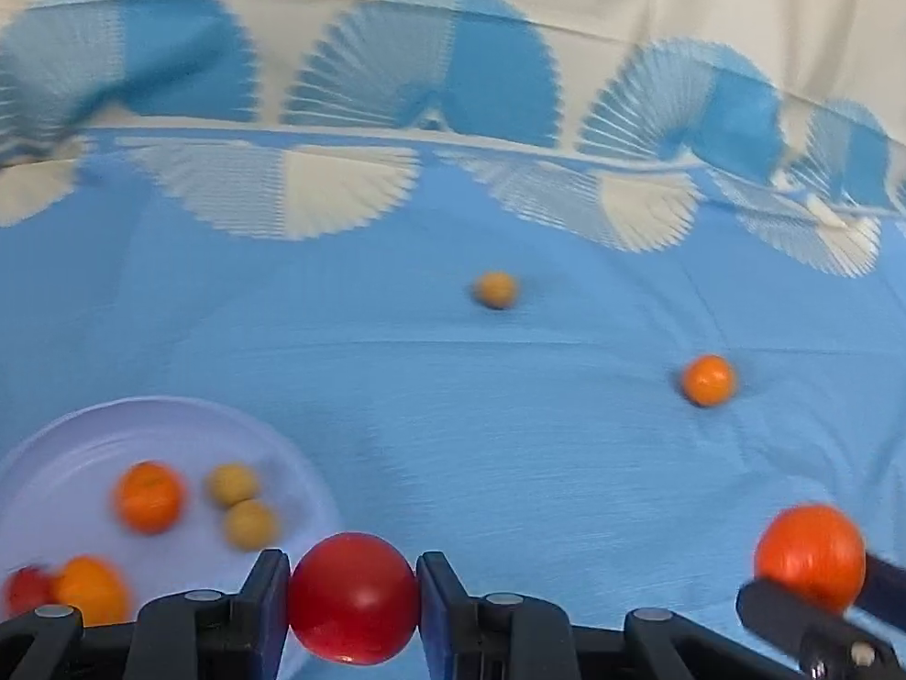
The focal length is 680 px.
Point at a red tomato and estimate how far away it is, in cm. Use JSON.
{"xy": [350, 599], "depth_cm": 13.8}
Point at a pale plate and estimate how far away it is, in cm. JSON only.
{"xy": [54, 450], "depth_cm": 35.6}
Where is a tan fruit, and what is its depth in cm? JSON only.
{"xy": [495, 291], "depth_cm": 48.0}
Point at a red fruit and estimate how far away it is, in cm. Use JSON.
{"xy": [28, 588], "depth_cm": 29.3}
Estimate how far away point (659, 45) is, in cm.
57.7
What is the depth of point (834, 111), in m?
0.640
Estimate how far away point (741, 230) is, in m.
0.600
